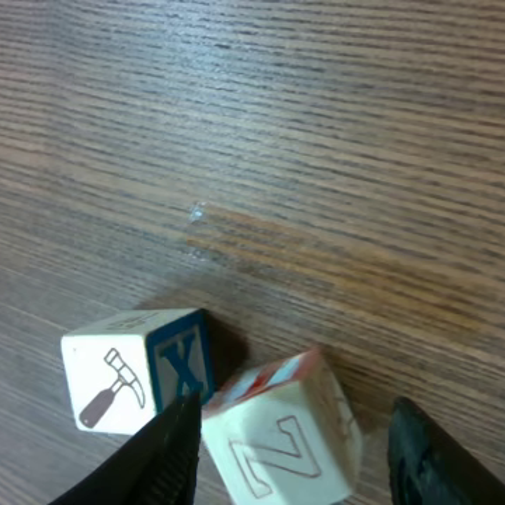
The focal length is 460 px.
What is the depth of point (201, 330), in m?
0.142
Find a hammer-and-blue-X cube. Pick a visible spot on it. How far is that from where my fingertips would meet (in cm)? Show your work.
Where the fingertips would meet: at (293, 418), depth ≈ 9.5 cm
Hammer-and-blue-X cube: at (135, 357), depth ≈ 11.9 cm
Forward = object depth − fingertip depth = 11.9 − 9.5 = 2.4 cm
Right of the fingertips ≈ -4.2 cm
Down from the fingertips ≈ -0.7 cm
Straight-line distance = √(forward² + right² + down²) = √(2.4² + (-4.2)² + (-0.7)²) = 4.9 cm
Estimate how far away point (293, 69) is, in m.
0.125
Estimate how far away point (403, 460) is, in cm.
8.2
